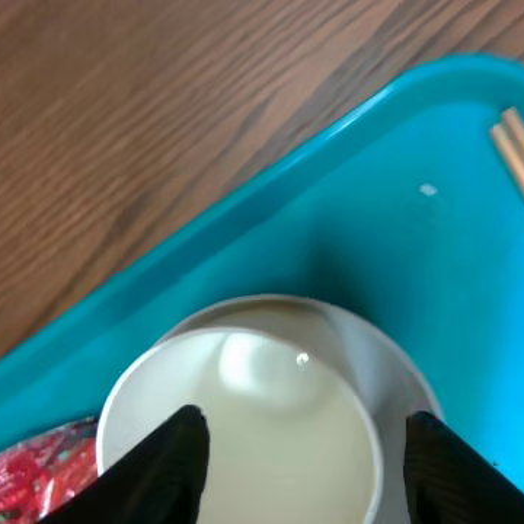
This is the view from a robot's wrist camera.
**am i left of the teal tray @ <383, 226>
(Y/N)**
Y.

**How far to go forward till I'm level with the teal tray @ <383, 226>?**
~11.5 centimetres.

